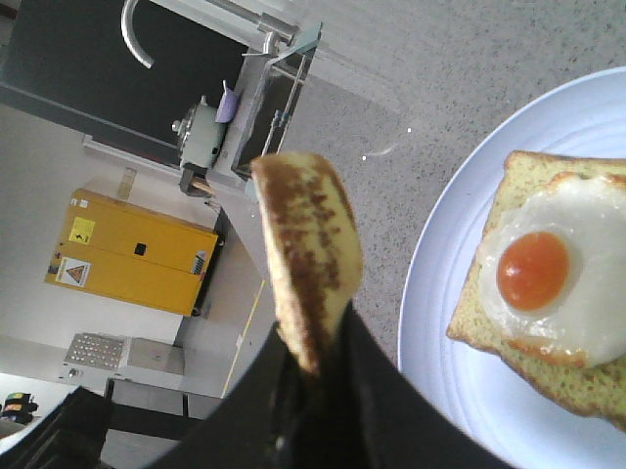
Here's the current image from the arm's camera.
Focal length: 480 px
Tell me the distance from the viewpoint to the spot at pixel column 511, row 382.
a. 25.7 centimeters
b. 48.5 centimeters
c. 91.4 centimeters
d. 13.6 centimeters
a

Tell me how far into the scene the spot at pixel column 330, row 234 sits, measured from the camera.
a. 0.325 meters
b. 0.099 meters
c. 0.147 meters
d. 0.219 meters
b

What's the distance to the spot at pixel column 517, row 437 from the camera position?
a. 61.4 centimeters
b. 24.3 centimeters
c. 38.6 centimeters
b

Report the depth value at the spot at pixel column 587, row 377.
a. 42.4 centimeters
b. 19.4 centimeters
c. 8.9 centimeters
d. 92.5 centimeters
b

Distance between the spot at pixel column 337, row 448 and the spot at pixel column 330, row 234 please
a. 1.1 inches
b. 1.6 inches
b

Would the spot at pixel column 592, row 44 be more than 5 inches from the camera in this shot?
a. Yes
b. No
a

